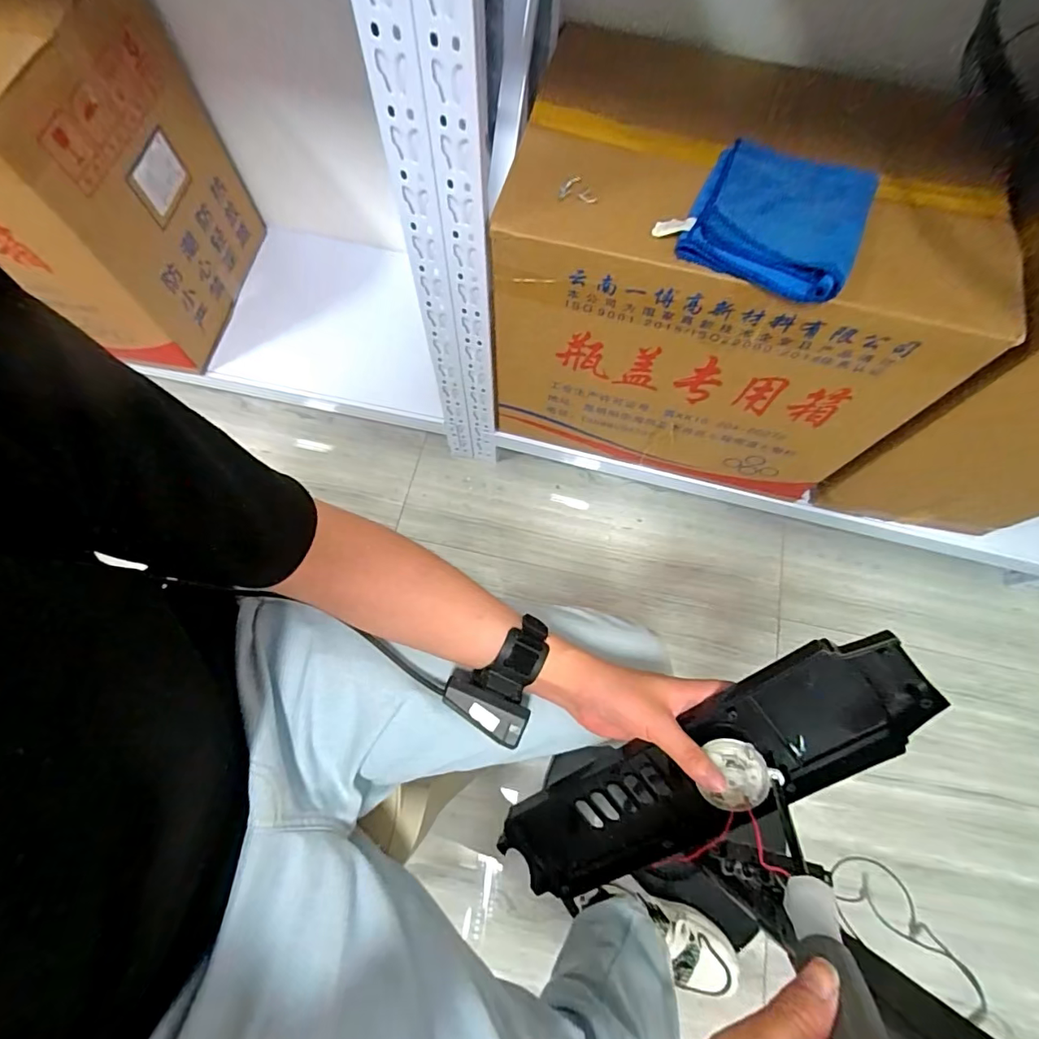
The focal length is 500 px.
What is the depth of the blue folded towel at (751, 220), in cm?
53.1
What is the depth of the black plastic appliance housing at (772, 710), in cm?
40.3
